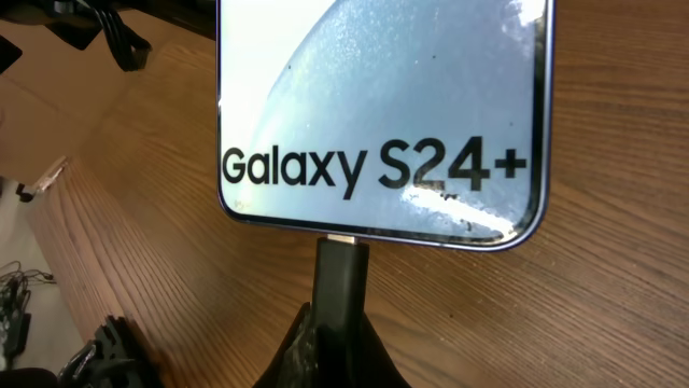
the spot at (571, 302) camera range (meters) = 0.247
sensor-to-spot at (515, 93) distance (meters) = 0.059
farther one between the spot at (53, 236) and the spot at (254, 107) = spot at (53, 236)
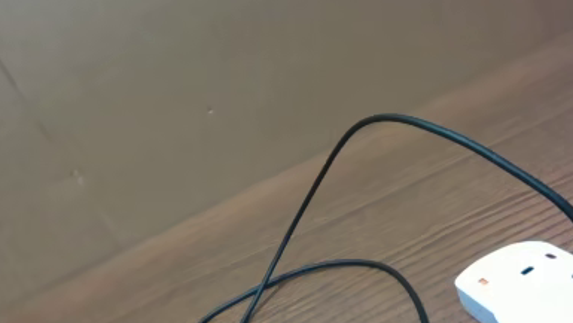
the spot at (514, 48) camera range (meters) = 0.646
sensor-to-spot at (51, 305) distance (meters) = 0.572
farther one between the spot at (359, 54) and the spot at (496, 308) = spot at (359, 54)
